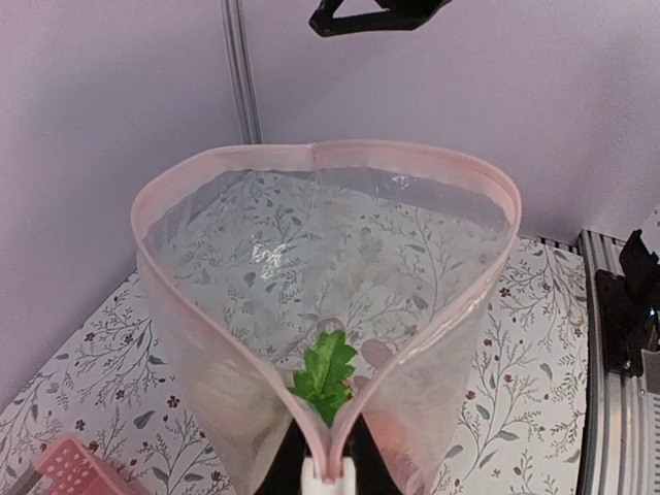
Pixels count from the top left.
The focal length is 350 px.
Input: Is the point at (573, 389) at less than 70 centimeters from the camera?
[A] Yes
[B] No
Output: [A] Yes
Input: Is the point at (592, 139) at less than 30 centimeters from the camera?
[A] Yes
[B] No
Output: [B] No
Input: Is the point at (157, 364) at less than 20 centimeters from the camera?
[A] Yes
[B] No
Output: [B] No
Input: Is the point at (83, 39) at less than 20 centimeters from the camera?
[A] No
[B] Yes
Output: [A] No
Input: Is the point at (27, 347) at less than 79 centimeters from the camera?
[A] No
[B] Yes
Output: [B] Yes
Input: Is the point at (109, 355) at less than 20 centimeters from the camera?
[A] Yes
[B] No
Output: [B] No
